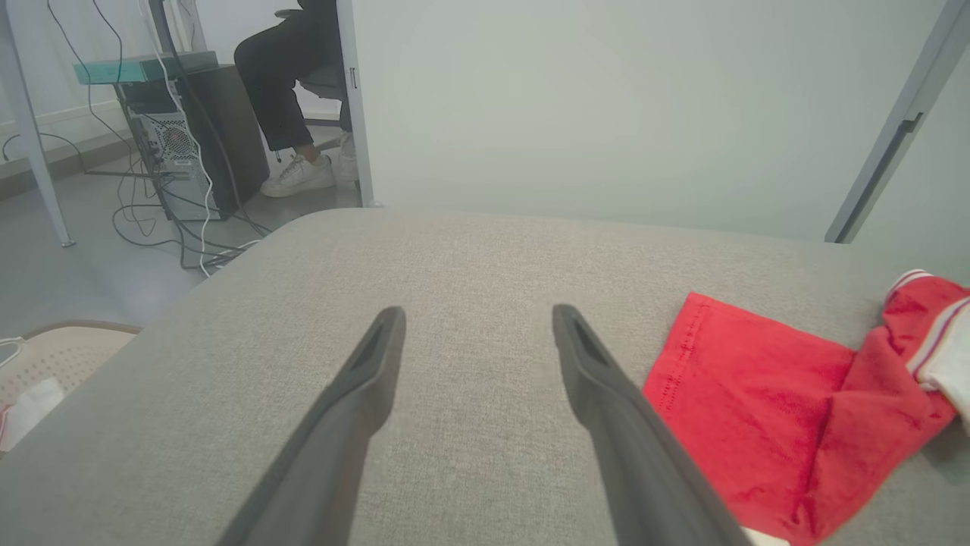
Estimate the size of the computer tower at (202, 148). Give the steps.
Actual size: about 44.2 cm
Edges: (175, 77), (228, 217)
Apparent size = sqrt((228 - 175)^2 + (217 - 77)^2) = 150 px
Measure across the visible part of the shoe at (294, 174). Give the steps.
Actual size: about 27.0 cm
Edges: (266, 181), (331, 166)
Apparent size = sqrt((331 - 266)^2 + (181 - 166)^2) = 67 px
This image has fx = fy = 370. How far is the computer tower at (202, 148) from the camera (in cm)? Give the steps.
Distance from the camera = focal length * actual size / apparent size = 370 * 44.2 / 150 = 109.0 cm
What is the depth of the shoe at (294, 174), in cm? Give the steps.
Distance from the camera = focal length * actual size / apparent size = 370 * 27.0 / 67 = 149.1 cm
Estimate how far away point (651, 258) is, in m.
0.376
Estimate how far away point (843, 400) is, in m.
0.204
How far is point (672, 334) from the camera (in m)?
0.262
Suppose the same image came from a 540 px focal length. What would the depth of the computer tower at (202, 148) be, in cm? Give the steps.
Distance from the camera = focal length * actual size / apparent size = 540 * 44.2 / 150 = 159.1 cm
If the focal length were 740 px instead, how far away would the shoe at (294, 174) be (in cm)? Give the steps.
Distance from the camera = focal length * actual size / apparent size = 740 * 27.0 / 67 = 298.2 cm
